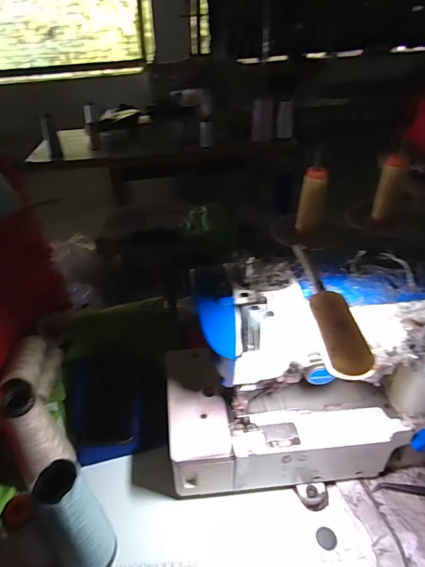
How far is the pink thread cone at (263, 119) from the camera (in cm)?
171.6
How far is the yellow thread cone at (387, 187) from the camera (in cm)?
65.2
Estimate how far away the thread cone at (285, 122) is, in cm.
166.8
